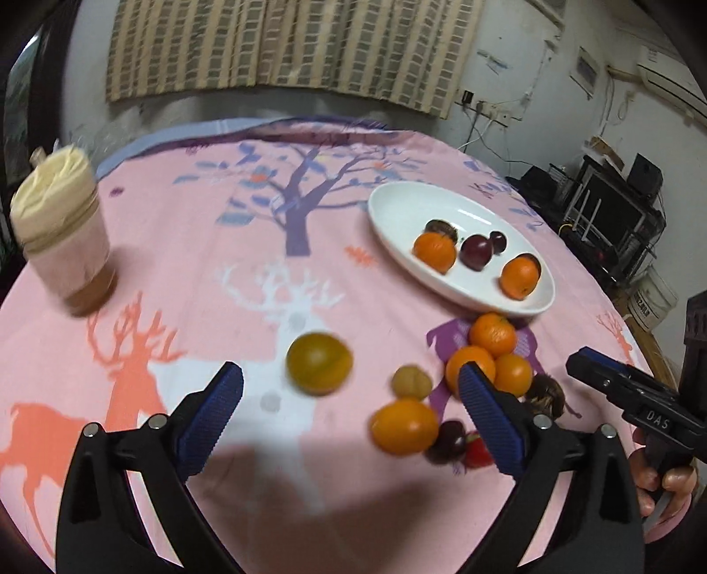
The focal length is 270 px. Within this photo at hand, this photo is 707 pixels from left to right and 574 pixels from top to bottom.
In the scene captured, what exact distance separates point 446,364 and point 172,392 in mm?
200

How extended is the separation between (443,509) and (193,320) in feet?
0.697

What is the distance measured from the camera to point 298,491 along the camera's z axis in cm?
11.6

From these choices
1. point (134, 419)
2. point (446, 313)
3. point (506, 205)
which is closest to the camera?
point (134, 419)

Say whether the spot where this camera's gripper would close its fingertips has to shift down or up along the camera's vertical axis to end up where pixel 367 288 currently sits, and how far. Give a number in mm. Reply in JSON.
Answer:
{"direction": "up", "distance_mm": 37}

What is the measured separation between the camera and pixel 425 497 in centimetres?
12.4

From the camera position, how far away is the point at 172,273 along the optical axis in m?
0.199

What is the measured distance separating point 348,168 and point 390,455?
0.429m

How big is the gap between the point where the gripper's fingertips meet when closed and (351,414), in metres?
0.051

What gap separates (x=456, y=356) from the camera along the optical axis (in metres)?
0.178

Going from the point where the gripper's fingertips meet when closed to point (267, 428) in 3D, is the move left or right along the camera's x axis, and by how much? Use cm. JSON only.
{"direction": "left", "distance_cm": 4.8}

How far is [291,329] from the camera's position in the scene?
194mm

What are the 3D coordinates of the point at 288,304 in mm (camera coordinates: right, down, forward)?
(-48, 11, 209)

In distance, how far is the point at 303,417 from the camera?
150 millimetres

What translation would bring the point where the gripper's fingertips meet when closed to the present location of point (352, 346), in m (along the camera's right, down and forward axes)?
(0.002, 0.006, 0.064)

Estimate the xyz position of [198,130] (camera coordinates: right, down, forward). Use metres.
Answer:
(-0.285, -0.302, 0.390)

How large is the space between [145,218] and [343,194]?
0.858ft

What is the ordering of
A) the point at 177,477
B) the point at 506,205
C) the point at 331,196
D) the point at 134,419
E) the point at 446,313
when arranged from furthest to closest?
the point at 506,205 → the point at 331,196 → the point at 446,313 → the point at 134,419 → the point at 177,477

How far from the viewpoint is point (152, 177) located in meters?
0.299

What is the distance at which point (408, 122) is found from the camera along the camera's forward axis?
0.999 metres

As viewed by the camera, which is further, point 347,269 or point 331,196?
point 331,196

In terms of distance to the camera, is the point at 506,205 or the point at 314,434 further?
the point at 506,205

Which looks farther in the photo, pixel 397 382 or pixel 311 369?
pixel 397 382

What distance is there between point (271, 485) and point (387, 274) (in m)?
0.203

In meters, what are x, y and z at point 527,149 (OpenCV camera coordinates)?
(0.961, -0.765, 1.091)

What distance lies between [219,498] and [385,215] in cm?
31.5

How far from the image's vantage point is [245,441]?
130 millimetres
